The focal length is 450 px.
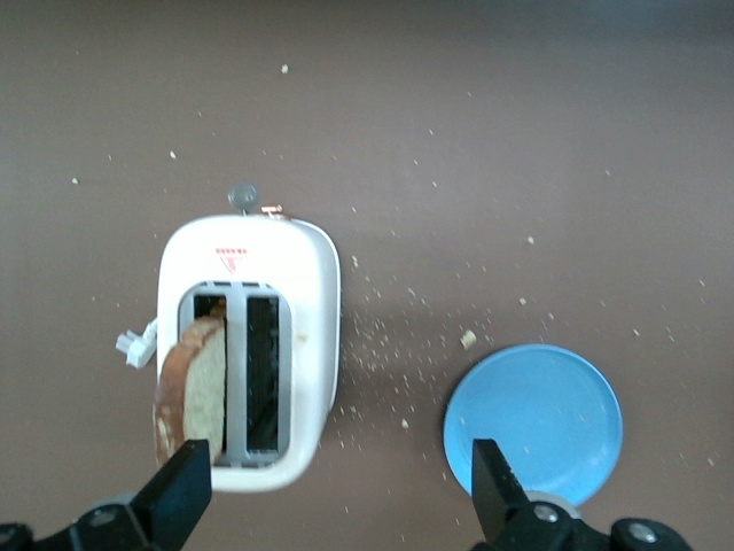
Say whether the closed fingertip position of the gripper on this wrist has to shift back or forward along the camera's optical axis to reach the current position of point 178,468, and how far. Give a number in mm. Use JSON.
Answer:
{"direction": "back", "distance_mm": 37}

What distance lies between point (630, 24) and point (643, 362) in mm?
375

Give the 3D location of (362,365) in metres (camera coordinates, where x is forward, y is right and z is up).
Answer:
(0.508, -0.009, -0.097)

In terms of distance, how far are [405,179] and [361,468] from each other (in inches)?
13.24

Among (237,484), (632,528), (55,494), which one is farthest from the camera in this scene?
(55,494)

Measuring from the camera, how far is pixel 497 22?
479 millimetres

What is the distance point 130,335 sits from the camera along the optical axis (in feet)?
1.629

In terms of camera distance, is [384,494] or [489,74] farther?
[384,494]

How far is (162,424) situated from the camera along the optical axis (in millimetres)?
271

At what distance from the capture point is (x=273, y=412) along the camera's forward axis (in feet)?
1.197

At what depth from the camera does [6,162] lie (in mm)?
489

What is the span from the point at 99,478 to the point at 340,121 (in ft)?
1.640

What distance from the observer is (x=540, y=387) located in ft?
1.645

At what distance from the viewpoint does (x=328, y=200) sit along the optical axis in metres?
0.493

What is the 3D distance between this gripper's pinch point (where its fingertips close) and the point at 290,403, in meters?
0.196

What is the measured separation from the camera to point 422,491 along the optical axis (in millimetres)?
520

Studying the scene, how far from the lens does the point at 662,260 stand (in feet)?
1.636

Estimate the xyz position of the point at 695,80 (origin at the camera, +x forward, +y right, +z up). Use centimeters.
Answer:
(48.4, 35.6, 21.9)

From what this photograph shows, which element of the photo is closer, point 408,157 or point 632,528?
point 632,528

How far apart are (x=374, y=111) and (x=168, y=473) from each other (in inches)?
17.22

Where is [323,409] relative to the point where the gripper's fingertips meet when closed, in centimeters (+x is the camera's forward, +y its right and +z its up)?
(21.0, -2.9, -4.6)

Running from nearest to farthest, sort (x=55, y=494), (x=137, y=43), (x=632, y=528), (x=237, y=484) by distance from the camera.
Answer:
(x=632, y=528) → (x=237, y=484) → (x=137, y=43) → (x=55, y=494)

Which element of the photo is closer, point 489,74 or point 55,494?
point 489,74

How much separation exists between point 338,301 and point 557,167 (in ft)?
0.933

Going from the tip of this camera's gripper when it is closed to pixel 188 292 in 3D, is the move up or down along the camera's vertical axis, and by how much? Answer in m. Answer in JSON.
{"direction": "up", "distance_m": 0.053}

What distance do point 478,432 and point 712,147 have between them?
1.349ft

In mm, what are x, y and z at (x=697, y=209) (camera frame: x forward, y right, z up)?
(495, 367, 80)
